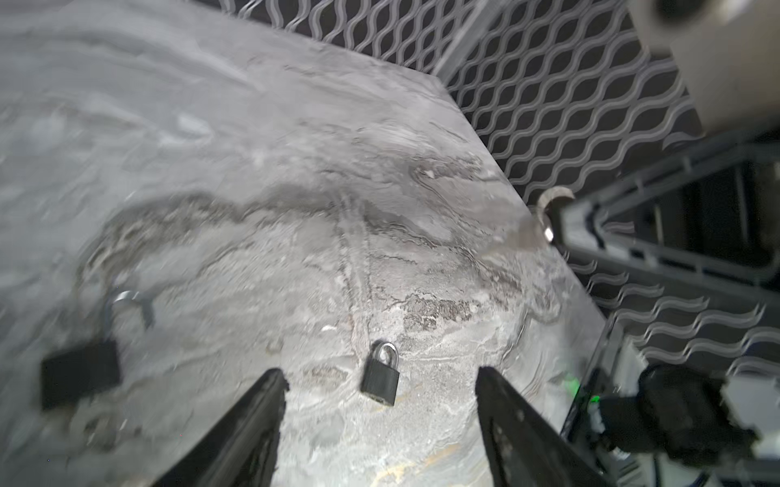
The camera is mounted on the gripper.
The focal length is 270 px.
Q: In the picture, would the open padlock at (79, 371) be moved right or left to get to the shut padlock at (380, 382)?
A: right
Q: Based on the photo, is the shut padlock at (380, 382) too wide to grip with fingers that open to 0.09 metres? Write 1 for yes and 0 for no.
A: 0
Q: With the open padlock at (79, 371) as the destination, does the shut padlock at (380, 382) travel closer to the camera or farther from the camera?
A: closer
